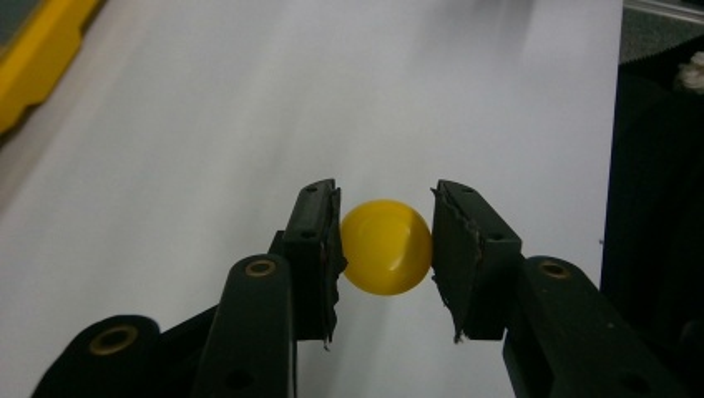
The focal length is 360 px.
<question>From the camera's point of view, is pixel (115,206) or the yellow ball near (387,246) farther away? Format: JSON</question>
<answer>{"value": "pixel (115,206)"}</answer>
<question>how far away is pixel (17,335) from the camera in this shot
(in inches) Format: JSON</question>
<answer>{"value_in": 7.4}</answer>
<question>the depth at pixel (510,130) (inches)? Format: JSON</question>
<answer>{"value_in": 8.7}</answer>
<question>How long would a straight line from the yellow ball near (387,246) to pixel (115,206) be (inches)? Format: JSON</question>
<answer>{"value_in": 7.6}</answer>
<question>How far is pixel (329,249) from me, looking through this camera (inches)? Format: JSON</question>
<answer>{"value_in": 3.1}</answer>
